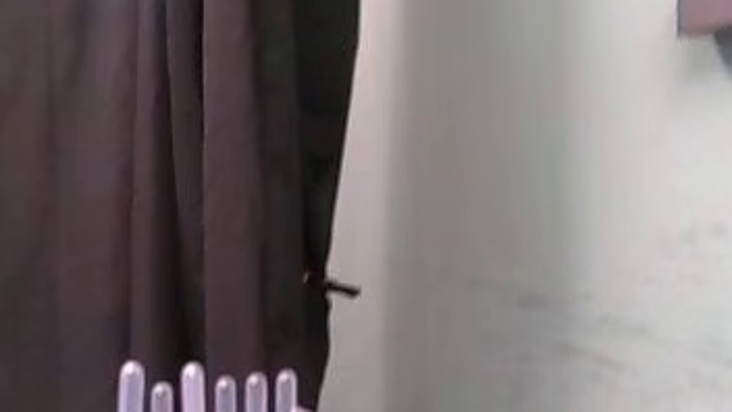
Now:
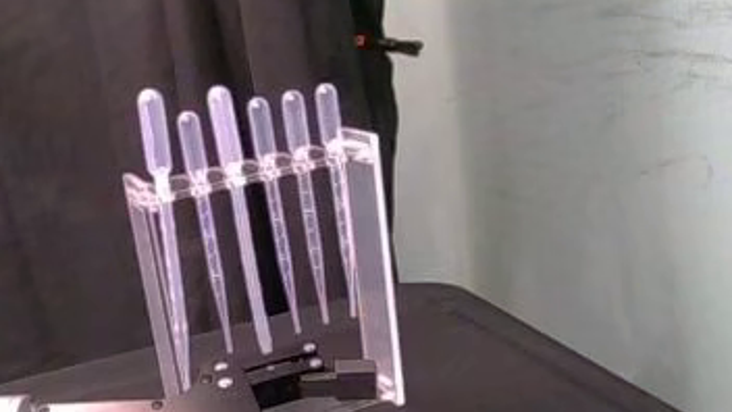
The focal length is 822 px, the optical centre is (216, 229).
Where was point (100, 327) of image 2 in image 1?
out of view
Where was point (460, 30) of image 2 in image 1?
[395, 279]
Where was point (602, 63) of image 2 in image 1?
[519, 345]
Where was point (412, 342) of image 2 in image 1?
out of view
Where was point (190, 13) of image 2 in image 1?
[155, 236]
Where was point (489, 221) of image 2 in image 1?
out of view
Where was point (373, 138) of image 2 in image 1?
out of view
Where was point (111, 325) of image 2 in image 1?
out of view
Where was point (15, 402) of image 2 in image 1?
out of view
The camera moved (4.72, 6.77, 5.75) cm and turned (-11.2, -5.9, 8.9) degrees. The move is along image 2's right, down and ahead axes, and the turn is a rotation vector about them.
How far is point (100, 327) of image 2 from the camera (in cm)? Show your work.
Same point in image 1: out of view, so can't triangulate
Depth ~ 125.1 cm
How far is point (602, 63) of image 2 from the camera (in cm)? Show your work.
Same point in image 1: (519, 345)
Lens distortion: small
With the camera's turn undone = (519, 345) rotated by (11.2, 5.9, -8.9) degrees = (621, 129)
Parallax in y = 129 - 63 = 66 px
Pixels from centre = 129 - 229 = -100 px
Depth = (focal length * move down - pixels from centre * move ahead) / parallax = (822 * 6.77 - (-100) * 5.75) / 66 = (5564.94 - (-575)) / 66 = 6139.94 / 66 = 93.0 cm
